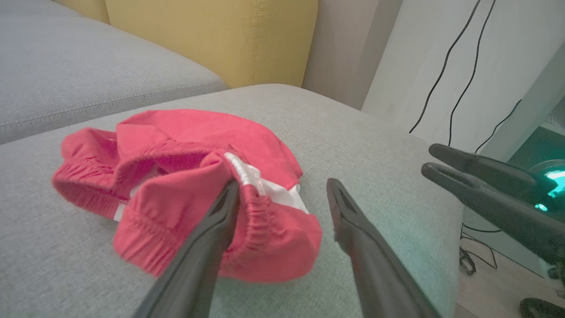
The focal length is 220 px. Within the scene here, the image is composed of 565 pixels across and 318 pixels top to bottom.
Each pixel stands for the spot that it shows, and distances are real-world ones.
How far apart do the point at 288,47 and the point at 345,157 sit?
54.1 centimetres

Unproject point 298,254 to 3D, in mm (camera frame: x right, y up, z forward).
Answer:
(9, -48, 121)

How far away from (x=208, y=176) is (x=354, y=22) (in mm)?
796

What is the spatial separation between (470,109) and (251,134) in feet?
3.064

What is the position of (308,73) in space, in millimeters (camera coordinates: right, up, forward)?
(101, 378, 849)

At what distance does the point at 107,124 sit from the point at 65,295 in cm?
23.4

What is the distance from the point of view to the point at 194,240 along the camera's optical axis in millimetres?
70

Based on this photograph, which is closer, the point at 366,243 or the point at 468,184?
the point at 366,243

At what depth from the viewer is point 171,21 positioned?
0.747 meters

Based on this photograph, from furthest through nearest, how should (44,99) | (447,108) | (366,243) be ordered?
1. (447,108)
2. (44,99)
3. (366,243)

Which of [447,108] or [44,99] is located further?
[447,108]

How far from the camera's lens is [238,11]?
0.573 metres

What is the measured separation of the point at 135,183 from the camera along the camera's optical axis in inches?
5.22

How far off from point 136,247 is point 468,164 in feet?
0.741

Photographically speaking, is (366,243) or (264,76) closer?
(366,243)

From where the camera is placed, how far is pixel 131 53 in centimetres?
60.4

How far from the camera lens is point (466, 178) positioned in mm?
130

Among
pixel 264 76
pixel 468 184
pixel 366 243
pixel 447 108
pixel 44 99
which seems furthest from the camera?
pixel 447 108

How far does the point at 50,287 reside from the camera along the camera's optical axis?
0.124m

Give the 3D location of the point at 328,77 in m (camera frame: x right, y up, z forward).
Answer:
(0.173, 0.342, 0.808)

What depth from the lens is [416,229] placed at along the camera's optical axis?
0.246 m

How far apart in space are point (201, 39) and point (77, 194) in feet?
2.316

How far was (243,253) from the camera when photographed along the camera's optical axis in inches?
4.07
